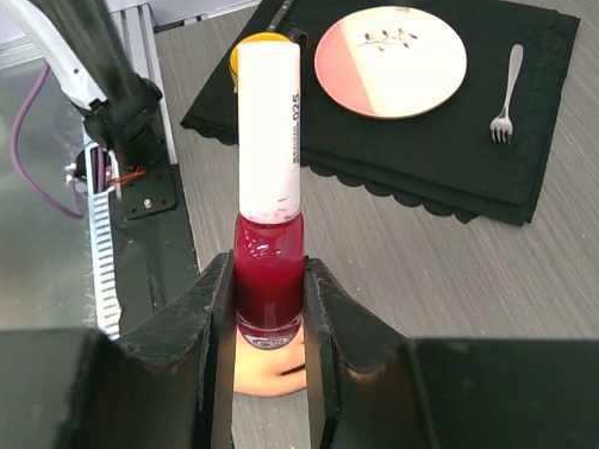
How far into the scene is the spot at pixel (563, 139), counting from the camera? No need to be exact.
approximately 593 mm

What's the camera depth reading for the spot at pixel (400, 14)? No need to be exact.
approximately 690 mm

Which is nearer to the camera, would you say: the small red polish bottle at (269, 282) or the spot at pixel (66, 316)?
the small red polish bottle at (269, 282)

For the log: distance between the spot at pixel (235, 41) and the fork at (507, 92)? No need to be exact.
approximately 401 mm

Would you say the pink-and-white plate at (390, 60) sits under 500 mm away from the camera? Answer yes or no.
no

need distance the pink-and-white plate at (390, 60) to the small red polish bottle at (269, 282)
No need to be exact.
approximately 604 mm

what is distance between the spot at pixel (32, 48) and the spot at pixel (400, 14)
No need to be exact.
approximately 597 mm

